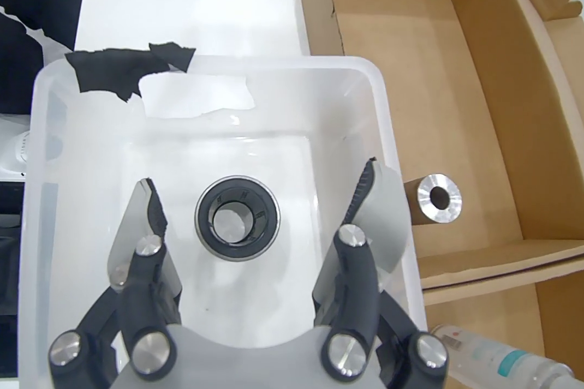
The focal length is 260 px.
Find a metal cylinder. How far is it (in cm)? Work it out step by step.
Pixel: (433, 196)
Edge pixels: (429, 174), (439, 223)
Apparent size = sqrt((439 - 429)^2 + (223 - 174)^2) = 50 px
True size ≈ 3.7 cm
Distance from the camera = focal length * true size / apparent size = 260 * 3.7 / 50 = 19.2 cm
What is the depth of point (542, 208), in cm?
23.0
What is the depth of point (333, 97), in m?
0.185
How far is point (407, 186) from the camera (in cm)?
21.5
